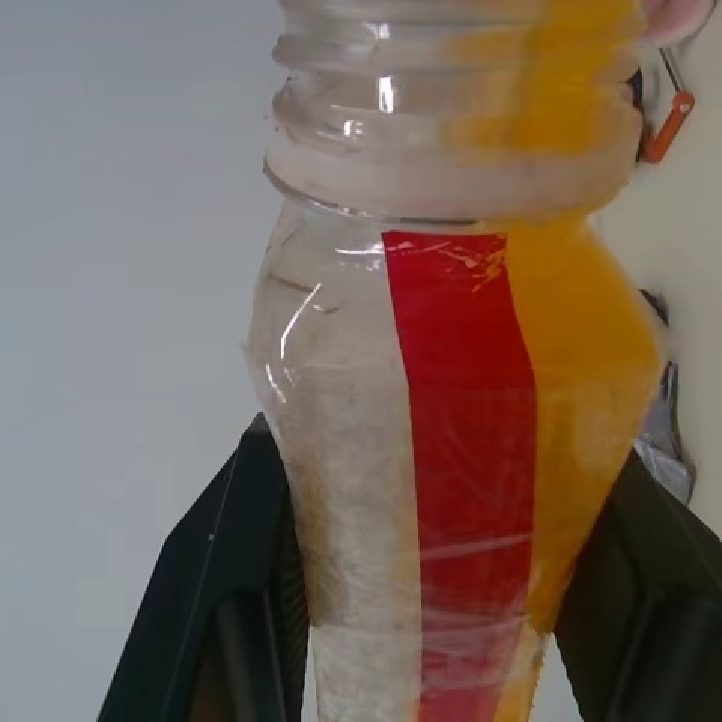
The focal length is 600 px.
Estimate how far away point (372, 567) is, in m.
0.067
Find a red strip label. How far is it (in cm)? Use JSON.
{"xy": [467, 421], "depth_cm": 5.7}
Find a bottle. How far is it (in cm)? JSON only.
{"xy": [494, 473], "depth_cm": 6.0}
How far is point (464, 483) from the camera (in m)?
0.060
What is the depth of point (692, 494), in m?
0.442
